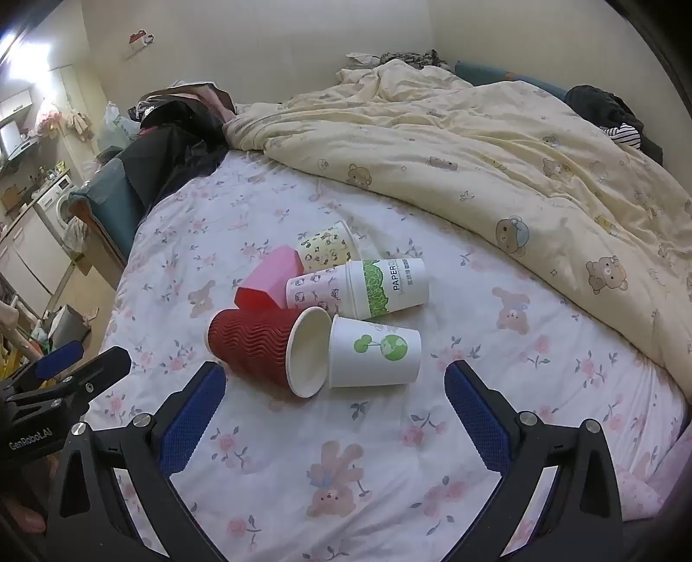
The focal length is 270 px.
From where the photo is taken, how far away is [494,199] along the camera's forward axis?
31.3 centimetres

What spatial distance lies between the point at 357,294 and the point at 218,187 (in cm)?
53.2

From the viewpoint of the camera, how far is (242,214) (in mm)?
505

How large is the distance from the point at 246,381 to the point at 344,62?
5.342ft

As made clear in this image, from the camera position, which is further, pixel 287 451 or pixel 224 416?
pixel 224 416

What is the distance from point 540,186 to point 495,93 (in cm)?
44.6

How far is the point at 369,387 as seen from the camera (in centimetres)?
25.7

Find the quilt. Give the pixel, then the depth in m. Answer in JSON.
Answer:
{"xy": [497, 151], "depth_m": 0.420}

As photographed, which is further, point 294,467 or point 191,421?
point 294,467

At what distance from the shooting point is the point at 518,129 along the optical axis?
435 mm

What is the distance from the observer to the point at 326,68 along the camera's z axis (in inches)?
44.45

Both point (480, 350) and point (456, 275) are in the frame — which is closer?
point (480, 350)

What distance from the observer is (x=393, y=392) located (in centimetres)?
24.8

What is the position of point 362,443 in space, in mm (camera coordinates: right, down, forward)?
(25, 146, 218)

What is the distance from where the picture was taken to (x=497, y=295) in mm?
283

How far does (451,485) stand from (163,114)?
1.39 metres

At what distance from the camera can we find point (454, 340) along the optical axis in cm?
26.5

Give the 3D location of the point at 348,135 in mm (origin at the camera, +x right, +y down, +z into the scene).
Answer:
(29, -320, 494)
